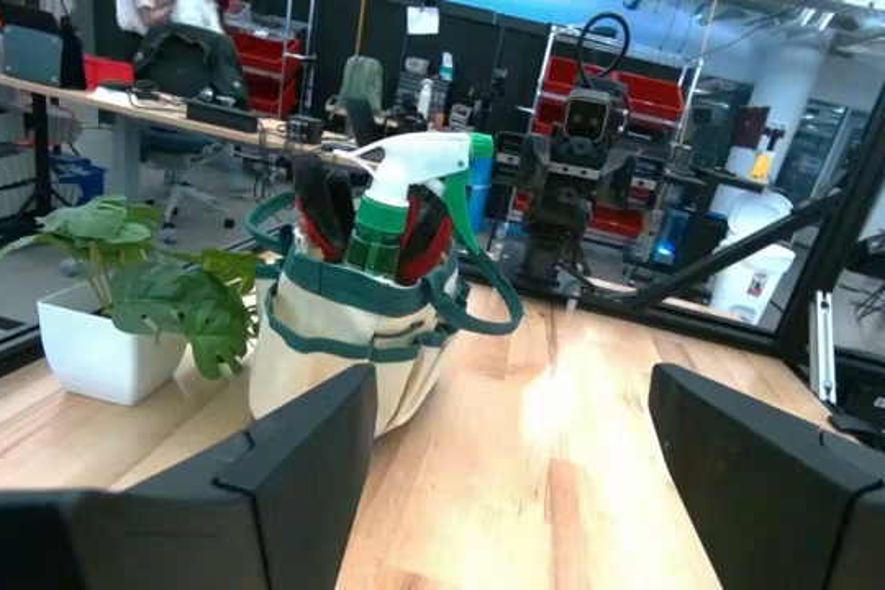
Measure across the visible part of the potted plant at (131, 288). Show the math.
True size ≈ 13.5 cm
Edges: (103, 197), (161, 383)
Apparent size = √((161 − 103)² + (383 − 197)²) = 195 px
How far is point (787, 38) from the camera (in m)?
3.92
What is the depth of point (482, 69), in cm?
432.3
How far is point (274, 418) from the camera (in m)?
0.08
